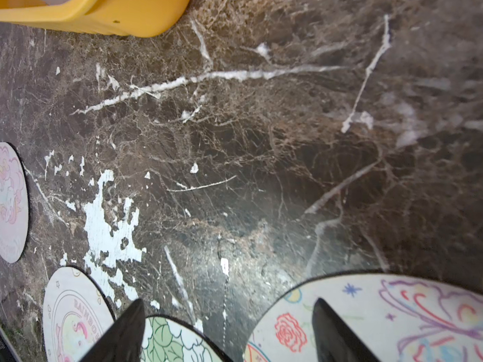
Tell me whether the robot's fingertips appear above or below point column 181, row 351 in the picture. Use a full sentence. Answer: In the picture, the robot's fingertips are above point column 181, row 351.
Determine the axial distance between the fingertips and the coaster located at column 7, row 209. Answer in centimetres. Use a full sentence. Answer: The forward offset of the coaster located at column 7, row 209 from the gripper's fingertips along the gripper's pointing direction is 22.6 centimetres.
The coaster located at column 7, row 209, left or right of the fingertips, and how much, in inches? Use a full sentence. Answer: To line the gripper up with the coaster located at column 7, row 209, it needs to move 13.7 inches left.
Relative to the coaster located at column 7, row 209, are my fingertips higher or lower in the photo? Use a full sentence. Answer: In the photo, the fingertips appear lower than the coaster located at column 7, row 209.
